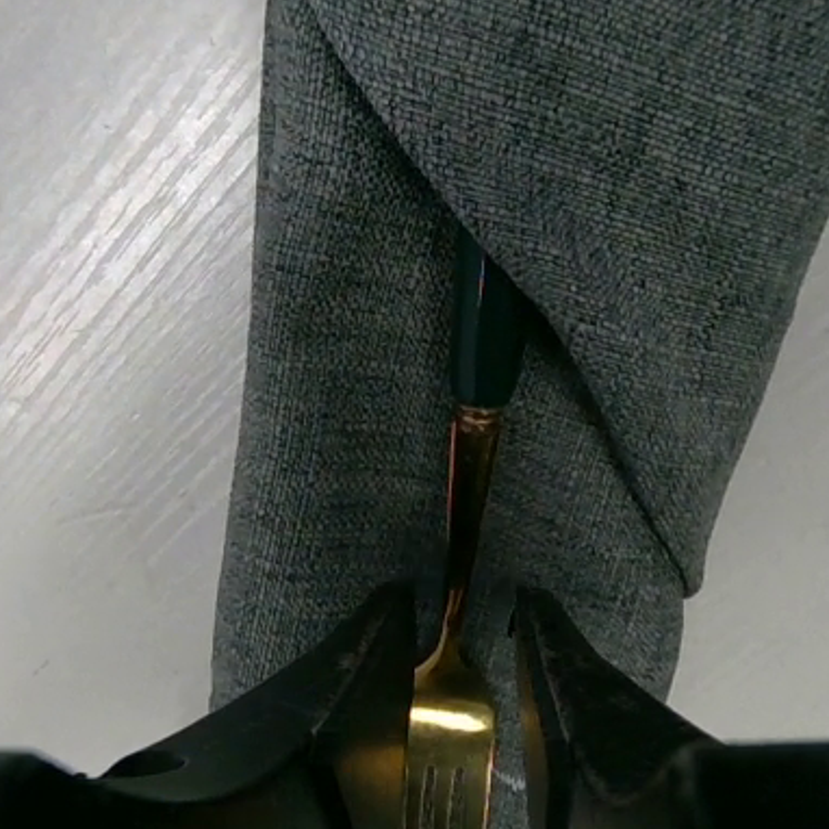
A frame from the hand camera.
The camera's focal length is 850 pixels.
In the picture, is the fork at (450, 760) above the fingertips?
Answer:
No.
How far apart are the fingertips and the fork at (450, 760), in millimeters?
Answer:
30 millimeters.
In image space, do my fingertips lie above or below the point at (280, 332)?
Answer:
Below.
